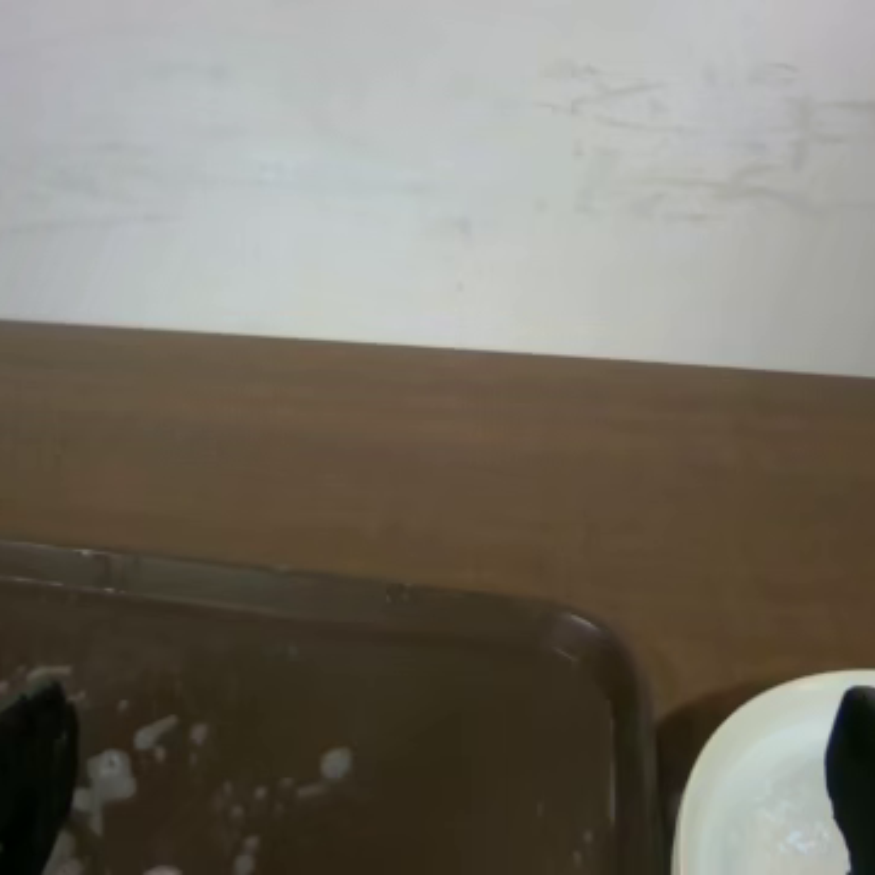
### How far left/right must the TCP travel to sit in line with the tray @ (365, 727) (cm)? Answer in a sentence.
The arm's lateral step to align the jaws with the tray @ (365, 727) is 3.3 centimetres left.

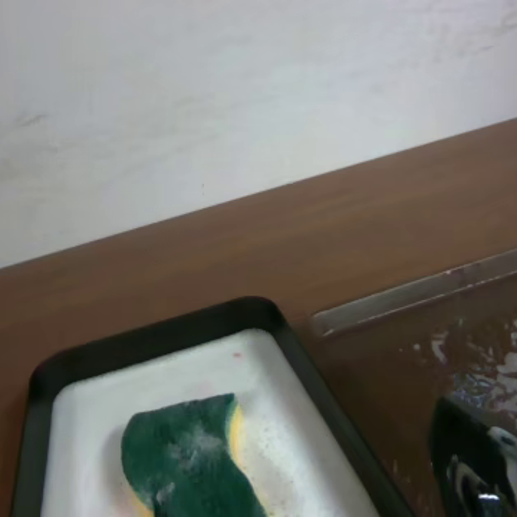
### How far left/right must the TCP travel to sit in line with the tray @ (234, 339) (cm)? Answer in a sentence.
The arm's lateral step to align the jaws with the tray @ (234, 339) is 2.6 centimetres right.

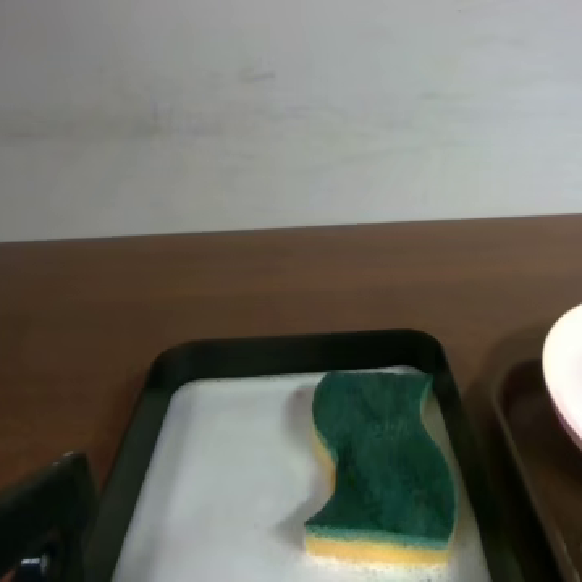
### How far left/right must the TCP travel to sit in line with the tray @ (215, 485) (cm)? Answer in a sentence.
The arm's lateral step to align the jaws with the tray @ (215, 485) is 7.8 centimetres left.

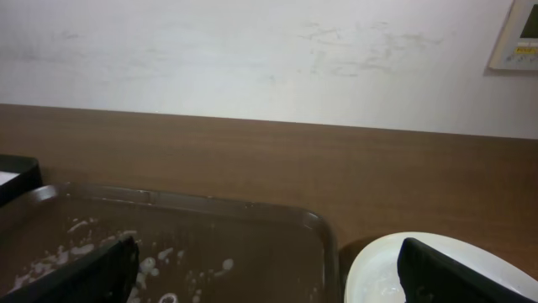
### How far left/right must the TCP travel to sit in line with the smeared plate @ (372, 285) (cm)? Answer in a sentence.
The arm's lateral step to align the jaws with the smeared plate @ (372, 285) is 10.3 centimetres right.

